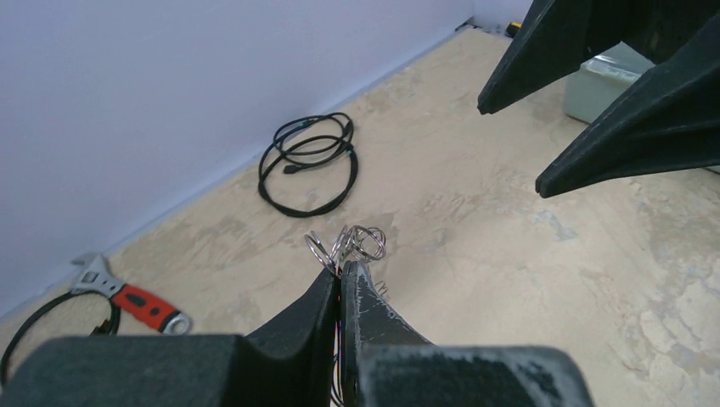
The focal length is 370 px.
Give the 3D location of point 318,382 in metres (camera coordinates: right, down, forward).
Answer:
(-0.010, 0.038, 0.079)

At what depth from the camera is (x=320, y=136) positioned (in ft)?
2.116

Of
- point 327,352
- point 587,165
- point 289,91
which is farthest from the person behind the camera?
point 289,91

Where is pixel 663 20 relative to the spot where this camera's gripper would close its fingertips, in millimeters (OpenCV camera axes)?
(139, -106, 10)

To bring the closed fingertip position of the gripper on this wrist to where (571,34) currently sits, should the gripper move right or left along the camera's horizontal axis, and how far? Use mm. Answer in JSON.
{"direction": "right", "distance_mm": 105}

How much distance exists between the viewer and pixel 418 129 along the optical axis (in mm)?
641

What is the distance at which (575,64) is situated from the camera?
0.600 feet

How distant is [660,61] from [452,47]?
2.247 feet

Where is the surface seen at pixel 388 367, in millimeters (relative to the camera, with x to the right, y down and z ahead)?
(2, 14, 33)

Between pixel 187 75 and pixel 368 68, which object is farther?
pixel 368 68

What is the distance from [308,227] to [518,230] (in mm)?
295

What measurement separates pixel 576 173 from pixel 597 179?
0.043 feet

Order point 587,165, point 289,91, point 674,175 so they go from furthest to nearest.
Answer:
1. point 289,91
2. point 674,175
3. point 587,165

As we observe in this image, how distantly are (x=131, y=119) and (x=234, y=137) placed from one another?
6.44 inches

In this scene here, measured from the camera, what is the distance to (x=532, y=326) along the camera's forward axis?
406 millimetres

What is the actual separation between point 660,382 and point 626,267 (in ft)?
0.418

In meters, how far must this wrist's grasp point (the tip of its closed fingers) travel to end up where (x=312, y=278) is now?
0.354

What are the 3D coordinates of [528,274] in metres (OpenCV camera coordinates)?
(0.199, 0.083, 0.444)

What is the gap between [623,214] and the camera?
472 mm

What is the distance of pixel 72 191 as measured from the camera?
52.9cm

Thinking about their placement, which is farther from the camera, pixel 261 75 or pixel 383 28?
pixel 383 28

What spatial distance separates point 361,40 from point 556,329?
0.598 metres

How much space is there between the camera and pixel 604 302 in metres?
0.409

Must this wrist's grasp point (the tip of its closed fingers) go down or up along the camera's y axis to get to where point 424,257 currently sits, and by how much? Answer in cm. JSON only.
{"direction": "down", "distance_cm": 4.3}

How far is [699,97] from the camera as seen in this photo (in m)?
0.121

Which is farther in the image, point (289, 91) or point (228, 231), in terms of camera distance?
point (289, 91)

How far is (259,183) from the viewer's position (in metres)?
0.608
